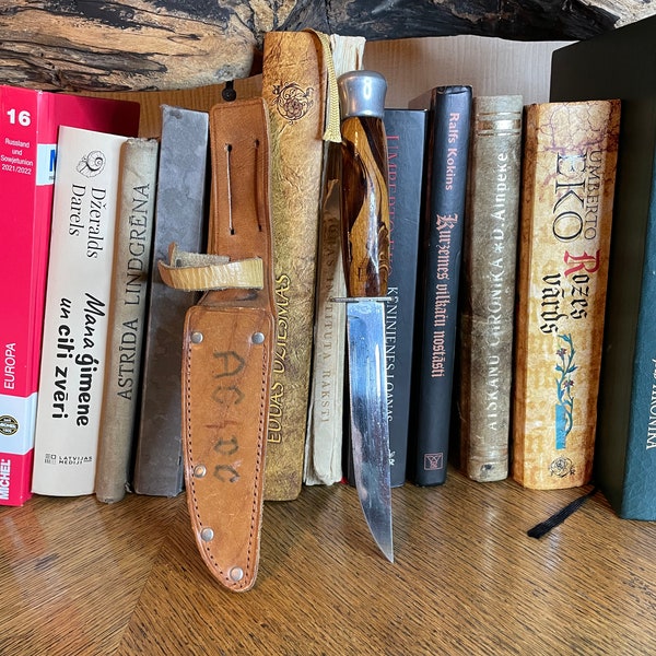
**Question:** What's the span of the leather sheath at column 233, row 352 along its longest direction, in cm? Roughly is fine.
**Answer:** 23

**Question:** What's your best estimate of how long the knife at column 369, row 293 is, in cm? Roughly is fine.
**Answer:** 24

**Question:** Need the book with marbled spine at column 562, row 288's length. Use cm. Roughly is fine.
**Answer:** 21

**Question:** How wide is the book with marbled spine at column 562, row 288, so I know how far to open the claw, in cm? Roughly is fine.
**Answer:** 5

